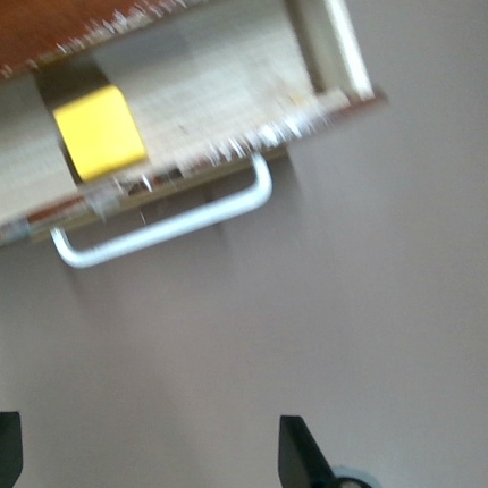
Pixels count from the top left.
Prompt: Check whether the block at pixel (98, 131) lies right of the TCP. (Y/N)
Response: N

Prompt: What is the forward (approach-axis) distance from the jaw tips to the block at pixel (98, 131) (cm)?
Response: 15.3 centimetres

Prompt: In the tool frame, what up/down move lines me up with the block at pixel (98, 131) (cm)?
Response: up 13.5 centimetres

